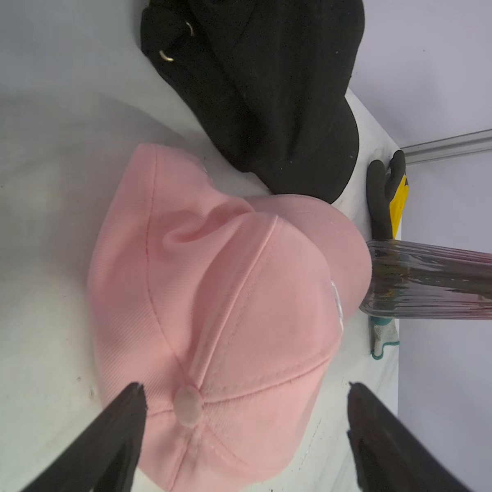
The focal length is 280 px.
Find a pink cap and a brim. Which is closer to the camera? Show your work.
Pink cap: pixel (219, 274), depth ~ 12.4 cm
Brim: pixel (328, 228), depth ~ 24.8 cm
Compare the depths: 12.4 < 24.8
Closer to the camera: pink cap
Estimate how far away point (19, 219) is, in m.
0.117
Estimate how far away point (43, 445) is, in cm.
12.3
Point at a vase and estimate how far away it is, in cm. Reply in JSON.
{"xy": [429, 282], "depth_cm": 32.9}
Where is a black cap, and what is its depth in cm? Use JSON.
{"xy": [257, 60], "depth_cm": 13.2}
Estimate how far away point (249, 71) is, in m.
0.135
